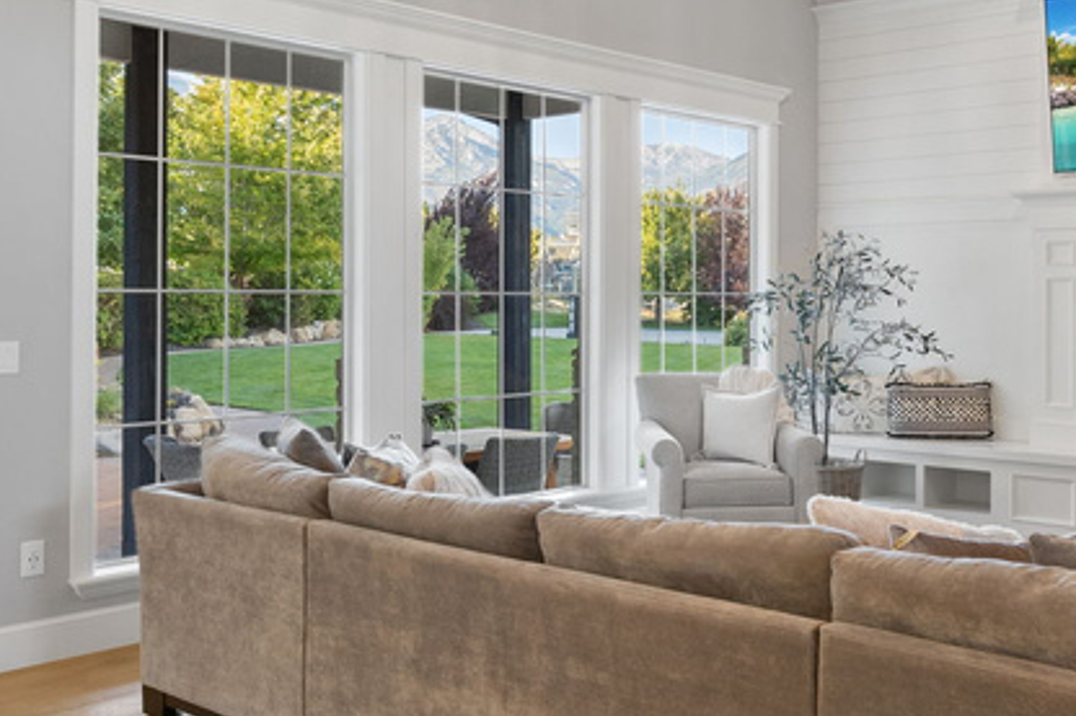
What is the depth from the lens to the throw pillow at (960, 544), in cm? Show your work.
Edges: (892, 538), (1031, 556)
Real size across the view: about 25.7 cm
Size in pixels = sqrt((1031 - 892)^2 + (556 - 538)^2) = 140 px
Focal length: about 1300 px
Distance from the camera = focal length * real size / size in pixels = 1300 * 25.7 / 140 = 238.6 cm
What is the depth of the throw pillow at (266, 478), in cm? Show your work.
Edges: (200, 463), (328, 493)
Real size across the view: about 35.3 cm
Size in pixels = sqrt((328 - 200)^2 + (493 - 463)^2) = 131 px
Distance from the camera = focal length * real size / size in pixels = 1300 * 35.3 / 131 = 350.3 cm
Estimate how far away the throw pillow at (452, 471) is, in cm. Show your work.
Edges: (405, 486), (490, 494)
Real size across the view: about 23.9 cm
Size in pixels = sqrt((490 - 405)^2 + (494 - 486)^2) = 85 px
Distance from the camera = focal length * real size / size in pixels = 1300 * 23.9 / 85 = 365.5 cm
